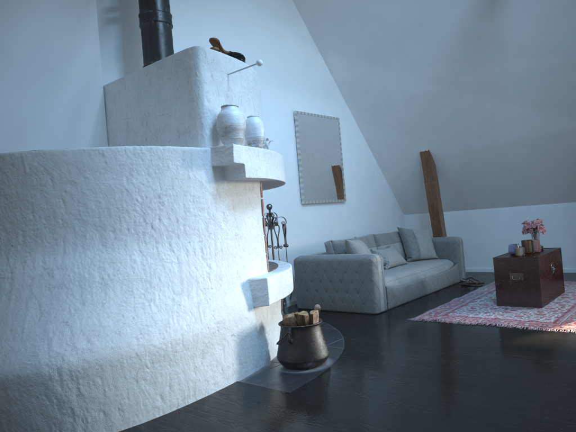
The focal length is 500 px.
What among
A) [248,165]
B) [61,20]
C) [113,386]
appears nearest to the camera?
[113,386]

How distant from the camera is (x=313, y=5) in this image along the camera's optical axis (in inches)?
252

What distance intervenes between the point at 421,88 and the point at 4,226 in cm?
525

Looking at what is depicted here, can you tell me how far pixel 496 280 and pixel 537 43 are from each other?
267 centimetres

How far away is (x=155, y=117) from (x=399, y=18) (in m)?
3.64

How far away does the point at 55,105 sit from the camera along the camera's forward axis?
3869 millimetres

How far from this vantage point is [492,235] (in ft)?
24.4

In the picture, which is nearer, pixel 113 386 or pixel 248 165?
pixel 113 386

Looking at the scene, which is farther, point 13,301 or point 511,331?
point 511,331

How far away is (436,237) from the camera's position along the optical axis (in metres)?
7.02

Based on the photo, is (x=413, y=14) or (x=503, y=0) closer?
(x=503, y=0)

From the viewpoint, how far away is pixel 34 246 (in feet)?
9.58

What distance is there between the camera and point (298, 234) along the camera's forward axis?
626 centimetres

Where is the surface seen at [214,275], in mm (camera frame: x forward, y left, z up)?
(3331, 490, -400)

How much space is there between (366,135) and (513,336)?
4.26 metres

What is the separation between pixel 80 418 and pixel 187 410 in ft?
1.94

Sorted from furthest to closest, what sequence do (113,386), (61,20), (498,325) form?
(498,325)
(61,20)
(113,386)

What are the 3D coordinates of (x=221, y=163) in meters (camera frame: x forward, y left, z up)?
(3.38, 0.45, 0.35)

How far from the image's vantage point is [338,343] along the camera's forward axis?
163 inches

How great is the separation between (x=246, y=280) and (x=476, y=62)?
416 cm

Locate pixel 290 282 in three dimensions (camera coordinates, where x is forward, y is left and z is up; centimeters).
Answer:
(407, -2, -54)

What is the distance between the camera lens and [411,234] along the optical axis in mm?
6798

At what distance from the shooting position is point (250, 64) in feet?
19.0
